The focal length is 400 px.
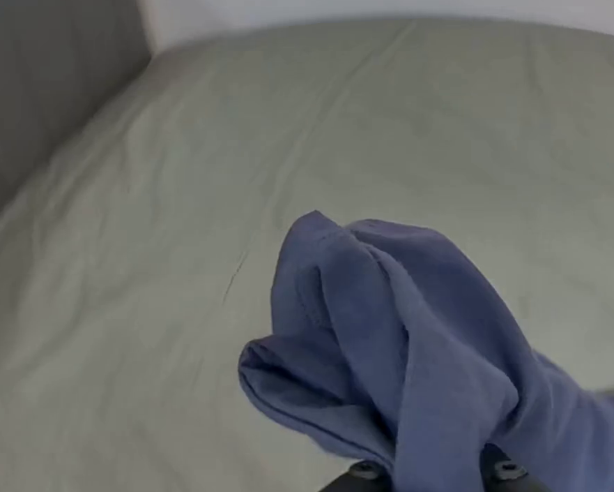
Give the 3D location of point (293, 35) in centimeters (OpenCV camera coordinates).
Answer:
(-6.2, -50.1, 88.7)

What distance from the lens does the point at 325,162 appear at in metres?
0.465

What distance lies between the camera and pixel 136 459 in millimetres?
265

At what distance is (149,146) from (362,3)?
67.4 centimetres

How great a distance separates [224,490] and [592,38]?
1.148m

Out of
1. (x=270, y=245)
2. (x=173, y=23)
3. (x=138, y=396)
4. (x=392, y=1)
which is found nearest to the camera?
(x=138, y=396)

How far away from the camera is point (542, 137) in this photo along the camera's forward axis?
1.424 feet

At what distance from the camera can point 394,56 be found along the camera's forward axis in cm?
68.1

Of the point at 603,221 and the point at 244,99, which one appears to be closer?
the point at 603,221

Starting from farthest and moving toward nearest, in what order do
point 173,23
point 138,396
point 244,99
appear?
point 173,23 → point 244,99 → point 138,396

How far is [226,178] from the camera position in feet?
1.586

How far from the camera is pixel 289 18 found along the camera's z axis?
979mm

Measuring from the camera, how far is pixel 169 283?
38.1cm

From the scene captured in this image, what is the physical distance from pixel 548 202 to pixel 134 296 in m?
0.430

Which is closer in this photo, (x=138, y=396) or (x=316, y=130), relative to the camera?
(x=138, y=396)

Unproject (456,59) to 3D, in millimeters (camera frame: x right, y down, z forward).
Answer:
(252, -350, 643)

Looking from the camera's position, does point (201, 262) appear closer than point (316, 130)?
Yes

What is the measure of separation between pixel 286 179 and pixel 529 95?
0.395m

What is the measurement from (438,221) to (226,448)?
0.884 feet

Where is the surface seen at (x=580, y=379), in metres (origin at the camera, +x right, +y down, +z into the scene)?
(0.191, 0.098, 0.224)

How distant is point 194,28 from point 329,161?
85.2cm

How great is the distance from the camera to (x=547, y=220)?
1.097ft

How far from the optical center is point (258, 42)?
89.0 cm
